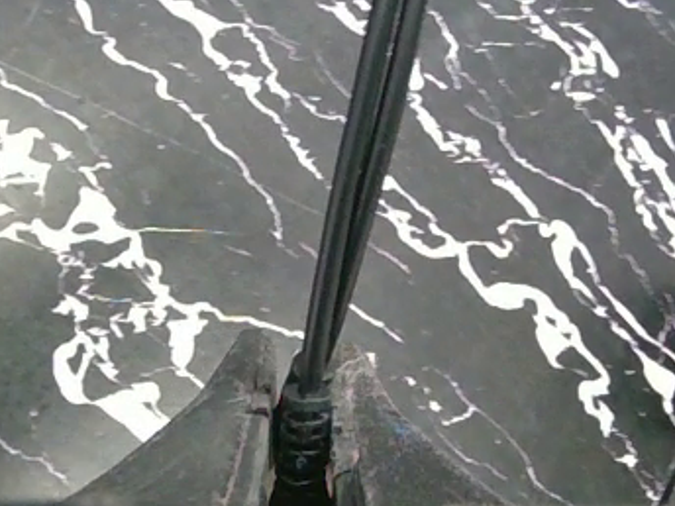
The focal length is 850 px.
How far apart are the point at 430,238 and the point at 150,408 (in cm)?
13.9

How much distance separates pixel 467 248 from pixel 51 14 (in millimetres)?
189

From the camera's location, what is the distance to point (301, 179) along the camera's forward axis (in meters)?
0.335

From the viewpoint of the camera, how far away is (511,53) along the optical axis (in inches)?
16.43

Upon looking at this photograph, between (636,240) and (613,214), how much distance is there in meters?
0.017

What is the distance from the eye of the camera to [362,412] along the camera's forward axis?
104 millimetres

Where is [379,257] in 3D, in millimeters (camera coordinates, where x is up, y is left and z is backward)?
(-2, -17, -339)

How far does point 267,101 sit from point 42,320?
0.419 feet

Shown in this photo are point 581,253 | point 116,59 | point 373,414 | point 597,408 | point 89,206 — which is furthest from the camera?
point 581,253

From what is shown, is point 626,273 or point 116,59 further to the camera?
point 626,273

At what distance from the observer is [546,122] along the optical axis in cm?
41.1

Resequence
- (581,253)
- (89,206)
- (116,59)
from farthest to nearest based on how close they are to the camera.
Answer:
(581,253)
(116,59)
(89,206)

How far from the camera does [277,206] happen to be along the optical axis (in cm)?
32.6

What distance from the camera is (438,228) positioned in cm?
35.8

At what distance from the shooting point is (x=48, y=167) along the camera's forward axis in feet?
0.948

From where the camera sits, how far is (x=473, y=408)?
33.4 cm

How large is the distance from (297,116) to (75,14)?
0.307 ft

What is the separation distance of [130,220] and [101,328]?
4.1 cm

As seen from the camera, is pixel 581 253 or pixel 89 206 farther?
pixel 581 253

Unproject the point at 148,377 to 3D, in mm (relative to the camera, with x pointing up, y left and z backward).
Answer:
(-41, 63, -279)

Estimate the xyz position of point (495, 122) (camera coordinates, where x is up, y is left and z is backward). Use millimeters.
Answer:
(61, -73, -396)

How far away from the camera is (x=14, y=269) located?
0.272 m
